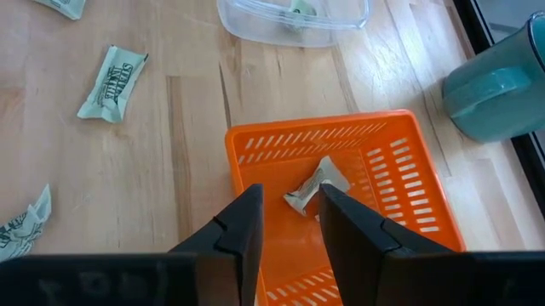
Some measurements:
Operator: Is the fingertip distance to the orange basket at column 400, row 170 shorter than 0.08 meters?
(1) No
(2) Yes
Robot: 1
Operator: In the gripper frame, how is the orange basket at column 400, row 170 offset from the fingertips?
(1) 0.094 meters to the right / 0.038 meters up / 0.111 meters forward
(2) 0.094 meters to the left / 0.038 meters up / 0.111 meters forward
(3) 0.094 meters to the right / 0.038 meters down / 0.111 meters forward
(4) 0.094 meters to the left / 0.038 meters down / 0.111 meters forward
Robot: 3
